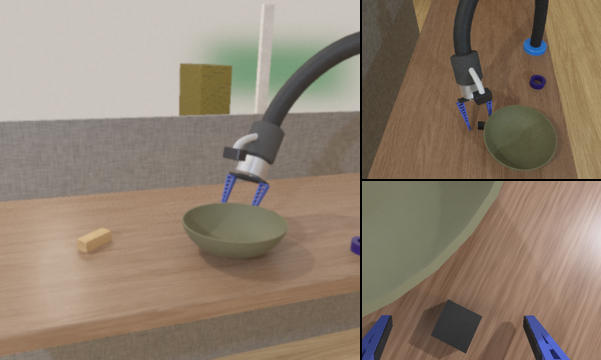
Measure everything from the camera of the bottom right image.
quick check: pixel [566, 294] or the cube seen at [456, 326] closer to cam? It looks like the cube seen at [456, 326] is nearer.
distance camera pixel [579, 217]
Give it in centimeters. It's 15.1 centimeters away.
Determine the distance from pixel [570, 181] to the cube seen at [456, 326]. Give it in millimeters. Estimated: 107 millimeters.
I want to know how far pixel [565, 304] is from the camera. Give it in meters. The depth is 0.144 meters.
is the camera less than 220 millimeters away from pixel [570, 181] Yes.
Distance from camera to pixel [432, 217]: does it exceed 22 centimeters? No.
